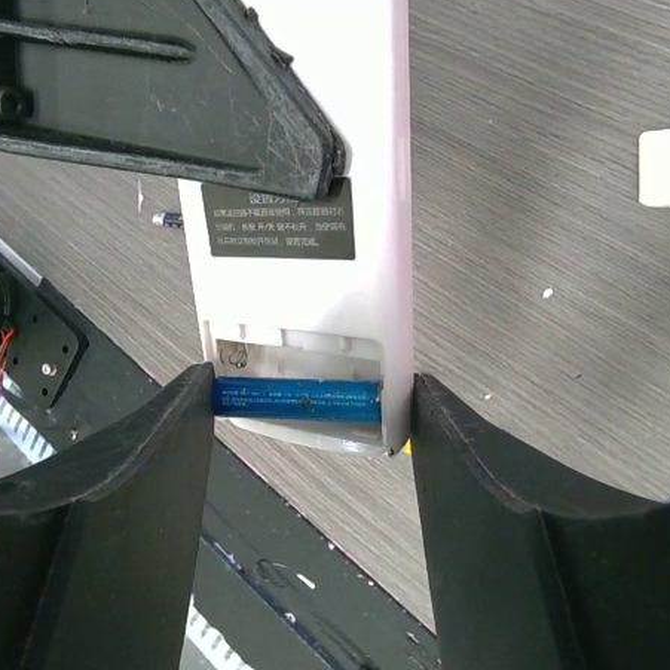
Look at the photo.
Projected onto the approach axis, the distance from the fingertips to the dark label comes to 0.6 in.
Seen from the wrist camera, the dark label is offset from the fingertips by 0.5 in left.
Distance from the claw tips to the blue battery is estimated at 0.6 in.
